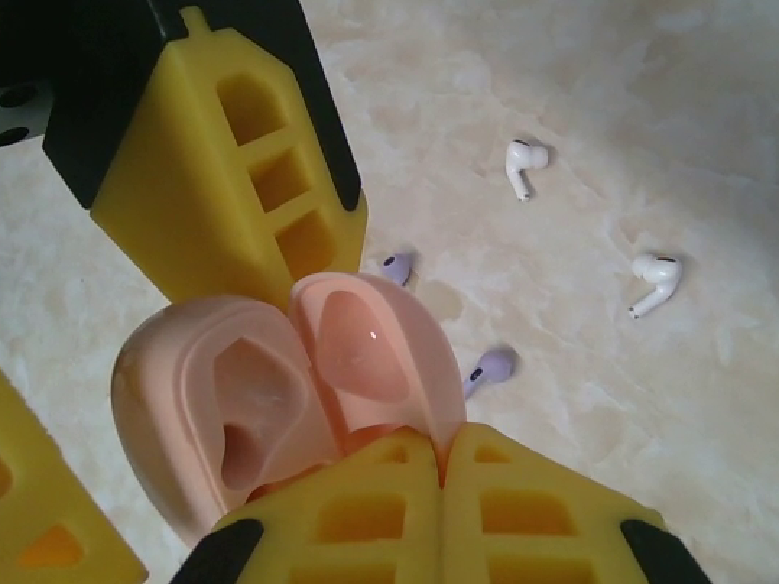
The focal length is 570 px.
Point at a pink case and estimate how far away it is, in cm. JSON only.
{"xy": [240, 396], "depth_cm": 8.0}
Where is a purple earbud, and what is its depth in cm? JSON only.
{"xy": [493, 367], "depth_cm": 27.6}
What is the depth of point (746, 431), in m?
0.248
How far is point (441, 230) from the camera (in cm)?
31.2
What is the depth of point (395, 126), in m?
0.338
